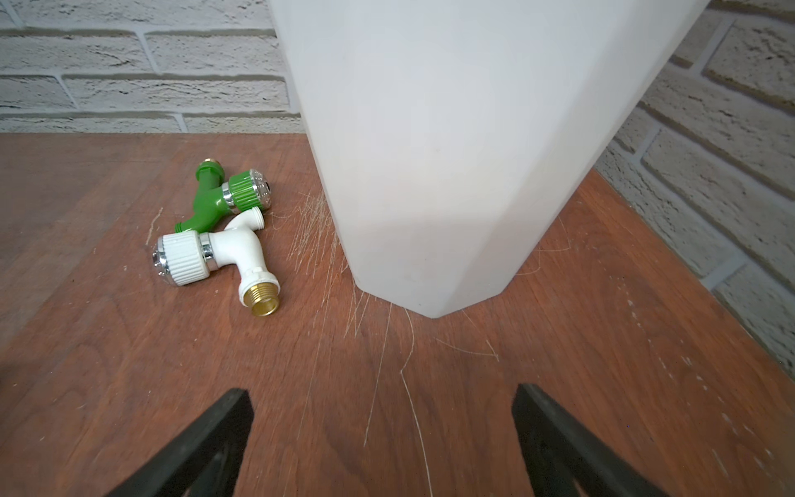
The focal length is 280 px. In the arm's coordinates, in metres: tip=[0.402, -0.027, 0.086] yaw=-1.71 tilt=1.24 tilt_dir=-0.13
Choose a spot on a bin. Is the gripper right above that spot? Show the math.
Bin: at (431, 150)
Where the gripper would land: (388, 455)
Error right in the picture ≈ 0.017 m
Error up in the picture ≈ 0.072 m
Picture right, in the arm's axes = (cos(yaw), sin(yaw)) = (cos(-1.71), sin(-1.71)) = (-0.139, -0.990)
Picture up, in the arm's axes = (-sin(yaw), cos(yaw)) = (0.990, -0.139)
Move = error right × picture right + error up × picture up = 0.017 × (-0.139, -0.990) + 0.072 × (0.990, -0.139) = (0.069, -0.027) m
Target = tip + move = (0.402, -0.027) + (0.069, -0.027) = (0.471, -0.054) m
Length of the move = √(0.069² + (-0.027)²) = 0.074 m
Lined up (within 0.02 m)? 0.074 ≥ 0.02, so no
